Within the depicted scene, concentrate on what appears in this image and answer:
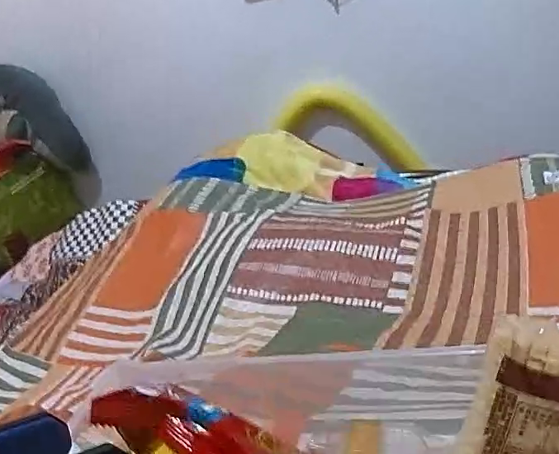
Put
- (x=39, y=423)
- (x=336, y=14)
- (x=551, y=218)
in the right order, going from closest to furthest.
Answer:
(x=39, y=423), (x=551, y=218), (x=336, y=14)

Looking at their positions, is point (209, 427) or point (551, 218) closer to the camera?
point (209, 427)

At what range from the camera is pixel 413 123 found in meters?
1.472

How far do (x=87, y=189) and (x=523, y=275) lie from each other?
1.713 m

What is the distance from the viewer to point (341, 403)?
222 mm

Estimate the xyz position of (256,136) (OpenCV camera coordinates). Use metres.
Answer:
(-0.041, -0.158, 0.880)

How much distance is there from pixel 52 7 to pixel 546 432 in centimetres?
189.4

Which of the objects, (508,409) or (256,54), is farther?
(256,54)

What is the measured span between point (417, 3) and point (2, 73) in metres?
1.373

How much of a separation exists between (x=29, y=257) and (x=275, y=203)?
0.800 m

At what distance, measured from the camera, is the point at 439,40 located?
1341 mm

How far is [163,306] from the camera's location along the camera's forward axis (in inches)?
23.81

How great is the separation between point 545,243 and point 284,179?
425 millimetres

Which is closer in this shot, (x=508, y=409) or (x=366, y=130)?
(x=508, y=409)

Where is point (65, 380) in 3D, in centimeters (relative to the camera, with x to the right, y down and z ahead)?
(-25.2, 16.4, 53.8)

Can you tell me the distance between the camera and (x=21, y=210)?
5.120 feet

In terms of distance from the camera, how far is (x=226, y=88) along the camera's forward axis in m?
1.572

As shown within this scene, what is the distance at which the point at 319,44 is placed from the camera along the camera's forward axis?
144.0 centimetres

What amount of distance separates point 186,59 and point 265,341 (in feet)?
4.266

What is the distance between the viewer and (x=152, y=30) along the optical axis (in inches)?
60.44

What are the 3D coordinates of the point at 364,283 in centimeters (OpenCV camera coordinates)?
(8.8, 5.8, 52.5)

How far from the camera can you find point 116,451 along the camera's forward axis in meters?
0.108

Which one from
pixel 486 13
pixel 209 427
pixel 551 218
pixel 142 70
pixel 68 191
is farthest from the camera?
pixel 68 191
